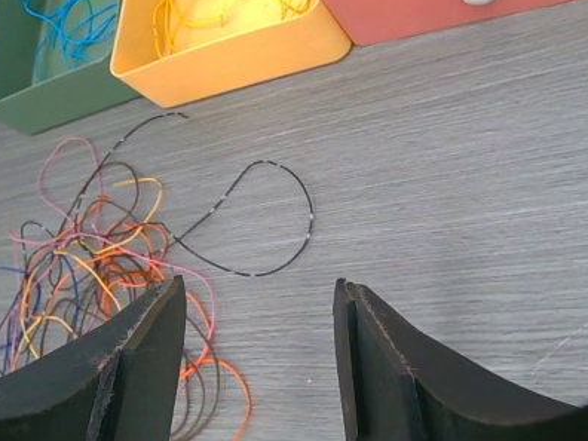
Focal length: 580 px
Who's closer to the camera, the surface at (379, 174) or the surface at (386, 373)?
the surface at (386, 373)

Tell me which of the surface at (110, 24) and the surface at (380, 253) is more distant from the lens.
the surface at (110, 24)

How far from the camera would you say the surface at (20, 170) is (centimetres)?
56.5 cm

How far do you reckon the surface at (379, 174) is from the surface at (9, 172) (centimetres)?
39.4 cm

